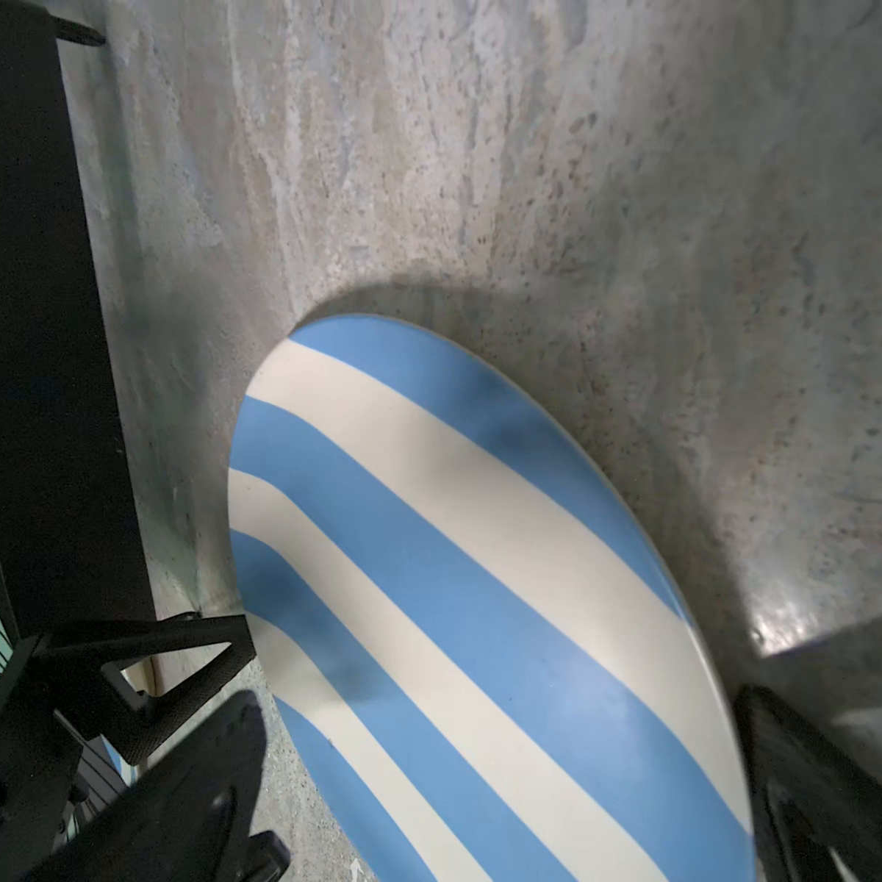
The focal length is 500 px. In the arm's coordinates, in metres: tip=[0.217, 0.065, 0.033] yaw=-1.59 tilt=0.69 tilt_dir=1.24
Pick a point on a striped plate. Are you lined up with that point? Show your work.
Striped plate: at (480, 650)
Where the gripper would land if lowered straight down: (551, 654)
Error right in the picture ~ -0.022 m
Error up in the picture ~ -0.009 m
Picture right, in the arm's axes = (cos(yaw), sin(yaw)) = (cos(-1.59), sin(-1.59)) = (-0.019, -1.000)
Picture up, in the arm's axes = (-sin(yaw), cos(yaw)) = (1.000, -0.019)
Move = error right * picture right + error up * picture up = -0.022 * (-0.019, -1.000) + (-0.009) * (1.000, -0.019) = (-0.009, 0.022) m
New position = tip + move = (0.217, 0.065) + (-0.009, 0.022) = (0.208, 0.087) m
Length of the move = sqrt((-0.009)**2 + 0.022**2) = 0.024 m
Lined up (within 0.02 m)? 0.024 >= 0.02, so no
